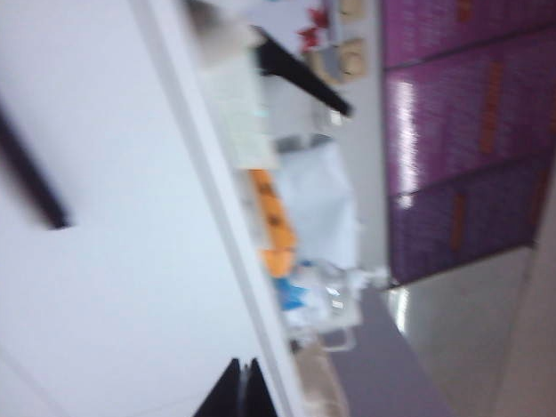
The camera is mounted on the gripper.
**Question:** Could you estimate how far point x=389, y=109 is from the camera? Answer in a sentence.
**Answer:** I'd estimate 107.3 cm.

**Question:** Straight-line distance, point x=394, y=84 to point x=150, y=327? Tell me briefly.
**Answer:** Around 91.3 cm.

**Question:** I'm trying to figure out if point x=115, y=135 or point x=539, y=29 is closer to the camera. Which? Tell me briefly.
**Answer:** Point x=115, y=135, by the look of it.

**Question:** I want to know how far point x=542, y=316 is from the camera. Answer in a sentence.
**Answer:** The camera is 173.7 cm from point x=542, y=316.

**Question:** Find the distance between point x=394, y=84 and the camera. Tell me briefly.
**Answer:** About 103.7 cm from the camera.

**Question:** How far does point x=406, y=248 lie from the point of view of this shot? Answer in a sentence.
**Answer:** It's roughly 136.2 cm from the lens.

